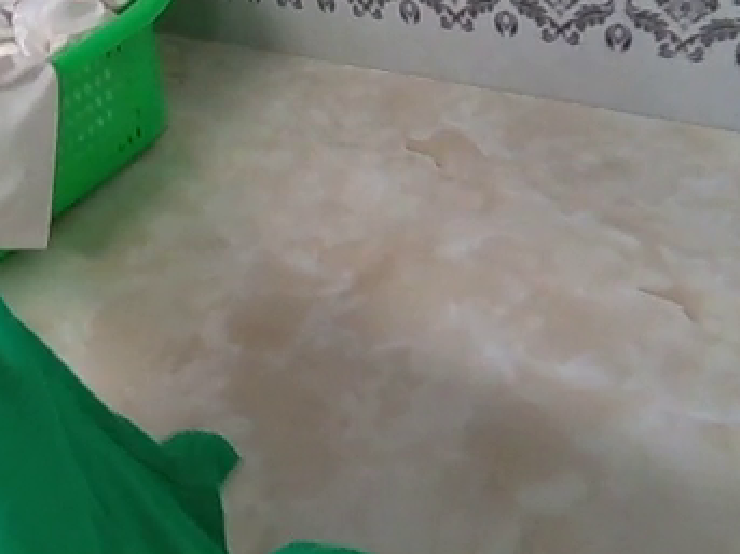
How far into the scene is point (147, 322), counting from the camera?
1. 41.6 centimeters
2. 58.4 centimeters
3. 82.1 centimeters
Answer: 1
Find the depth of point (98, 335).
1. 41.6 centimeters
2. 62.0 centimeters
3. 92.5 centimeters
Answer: 1
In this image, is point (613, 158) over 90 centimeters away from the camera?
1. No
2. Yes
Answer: 1
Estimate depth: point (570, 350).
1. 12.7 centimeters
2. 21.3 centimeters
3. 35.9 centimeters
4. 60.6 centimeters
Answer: 3
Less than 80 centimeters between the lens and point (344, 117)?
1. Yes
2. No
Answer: 1
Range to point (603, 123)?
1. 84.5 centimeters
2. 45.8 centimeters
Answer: 2
